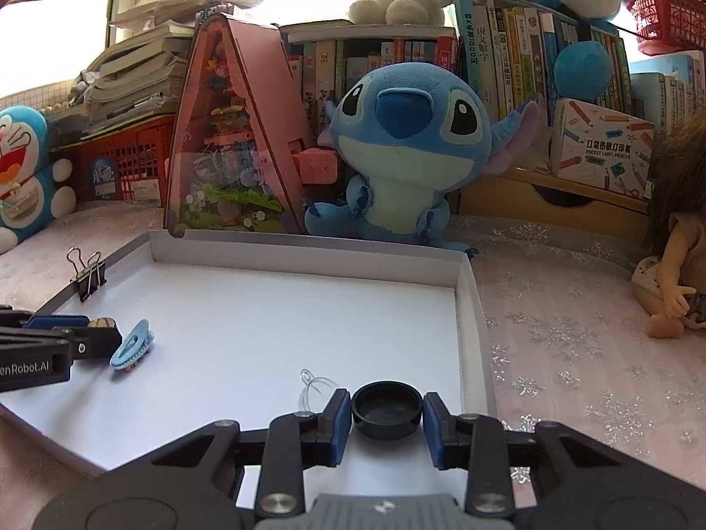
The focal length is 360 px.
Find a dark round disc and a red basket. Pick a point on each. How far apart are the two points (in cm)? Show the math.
Dark round disc: pixel (386, 409), depth ≈ 15.9 cm
Red basket: pixel (117, 166), depth ≈ 43.4 cm
Offset in the image plane ≈ 51.3 cm
Depth offset = 43.4 - 15.9 = 27.5 cm
Distance = √(offset in the image plane² + depth offset²) = √(51.3² + 27.5²) = 58.2 cm
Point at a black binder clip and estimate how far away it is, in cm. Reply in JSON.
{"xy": [88, 279], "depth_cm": 22.3}
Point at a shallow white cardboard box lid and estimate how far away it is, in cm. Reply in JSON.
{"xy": [242, 311], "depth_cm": 24.8}
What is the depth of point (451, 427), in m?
0.100
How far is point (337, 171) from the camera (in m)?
0.339
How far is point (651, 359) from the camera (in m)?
0.229
